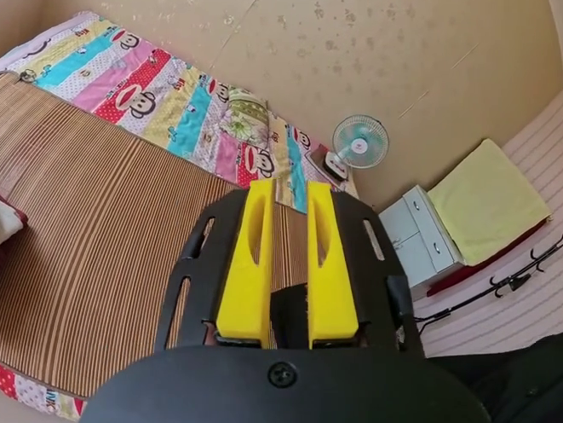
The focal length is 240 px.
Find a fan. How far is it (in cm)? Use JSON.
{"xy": [359, 141], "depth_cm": 166.2}
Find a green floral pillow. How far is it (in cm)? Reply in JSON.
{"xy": [246, 115], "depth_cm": 144.8}
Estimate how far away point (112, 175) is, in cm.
70.7
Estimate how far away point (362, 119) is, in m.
1.619
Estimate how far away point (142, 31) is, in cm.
126.9
